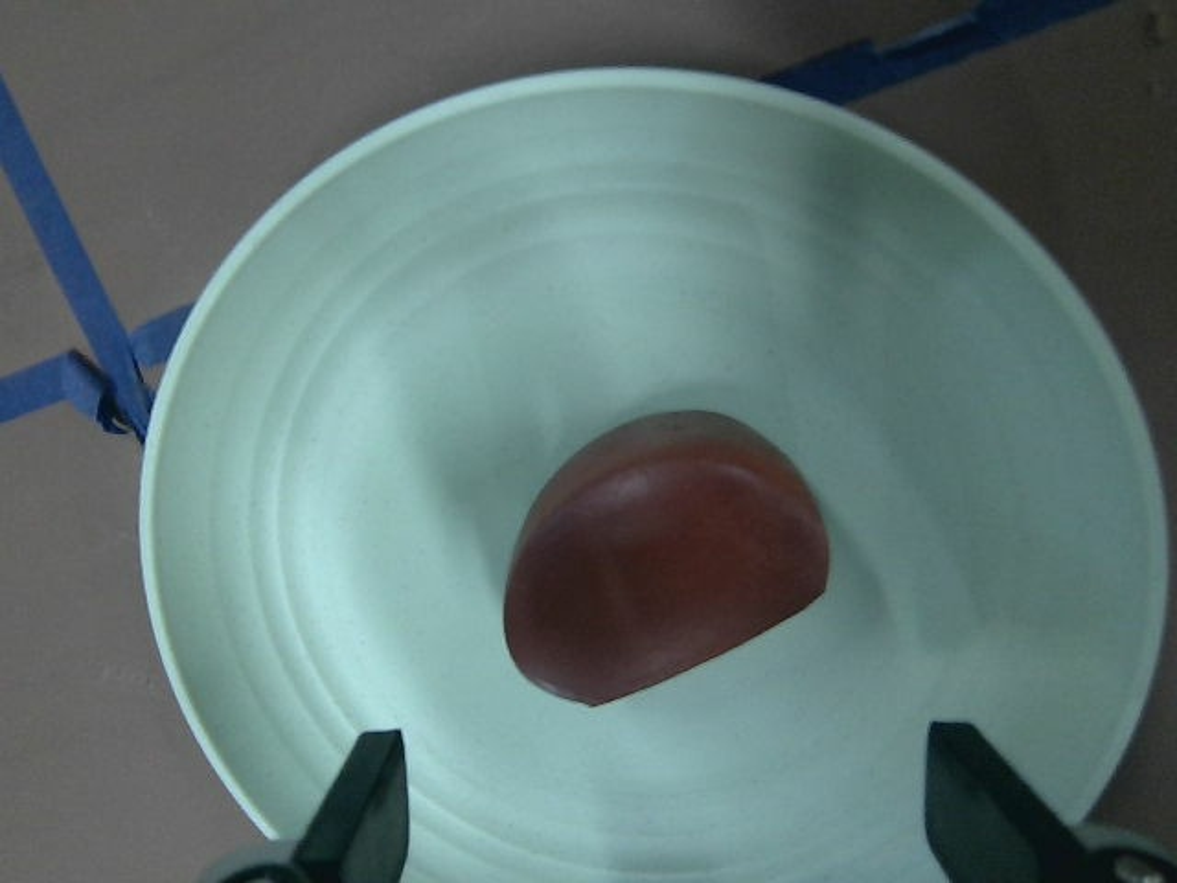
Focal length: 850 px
<question>Can you see a reddish-brown bun? True or false?</question>
<answer>True</answer>
<question>Find a pale green plate and give the pixel.</question>
<answer>(368, 368)</answer>
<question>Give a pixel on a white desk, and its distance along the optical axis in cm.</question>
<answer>I can't spot any white desk.</answer>
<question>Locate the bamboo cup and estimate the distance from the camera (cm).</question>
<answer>This image doesn't seem to have a bamboo cup in it.</answer>
